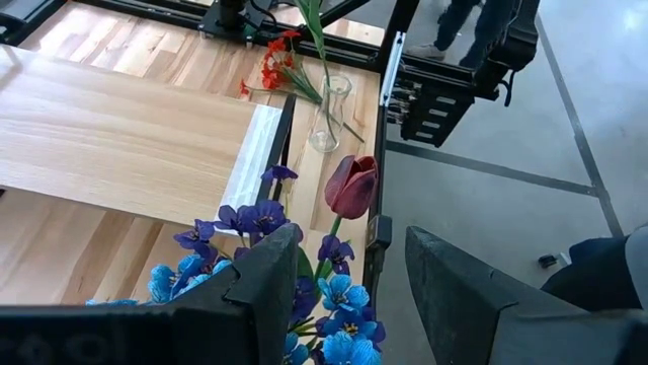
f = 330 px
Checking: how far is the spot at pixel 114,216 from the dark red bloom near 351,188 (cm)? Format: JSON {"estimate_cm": 43.1}
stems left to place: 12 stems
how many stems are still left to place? 12 stems
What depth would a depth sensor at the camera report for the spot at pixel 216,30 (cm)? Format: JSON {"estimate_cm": 72.4}
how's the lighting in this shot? bright and fairly even
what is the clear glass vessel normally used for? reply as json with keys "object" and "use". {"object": "glass vase", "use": "holding cut or artificial flowers"}
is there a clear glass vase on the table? yes, there's a clear glass vase near the table's edge.
